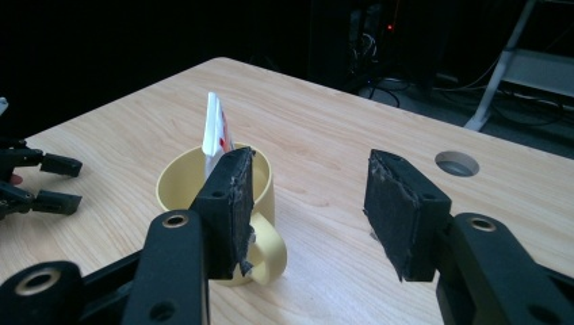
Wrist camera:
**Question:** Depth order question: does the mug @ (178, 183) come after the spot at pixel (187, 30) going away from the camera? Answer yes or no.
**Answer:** No.

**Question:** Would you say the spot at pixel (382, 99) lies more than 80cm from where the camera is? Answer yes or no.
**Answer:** Yes.

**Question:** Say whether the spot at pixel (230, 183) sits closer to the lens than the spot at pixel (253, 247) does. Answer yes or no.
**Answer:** Yes.

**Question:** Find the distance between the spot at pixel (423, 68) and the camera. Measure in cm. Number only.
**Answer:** 151.7

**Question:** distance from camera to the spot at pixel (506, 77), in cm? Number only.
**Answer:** 134.2

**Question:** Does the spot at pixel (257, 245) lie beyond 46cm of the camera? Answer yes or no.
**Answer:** No.

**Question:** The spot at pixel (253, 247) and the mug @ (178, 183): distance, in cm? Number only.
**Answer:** 8.3

